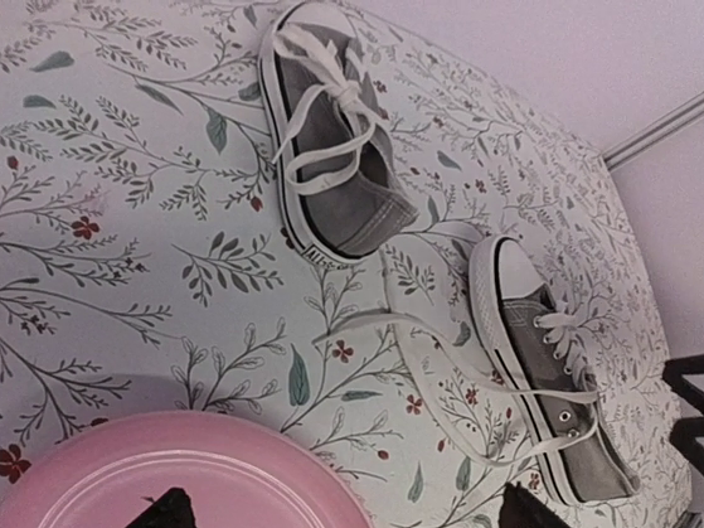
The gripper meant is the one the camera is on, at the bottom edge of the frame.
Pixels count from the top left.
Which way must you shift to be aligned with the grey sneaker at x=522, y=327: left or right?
Right
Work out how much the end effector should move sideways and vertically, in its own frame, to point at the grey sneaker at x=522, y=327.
Right: 5.2 inches, then down: 2.6 inches
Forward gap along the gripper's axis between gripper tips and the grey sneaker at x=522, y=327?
8.2 inches
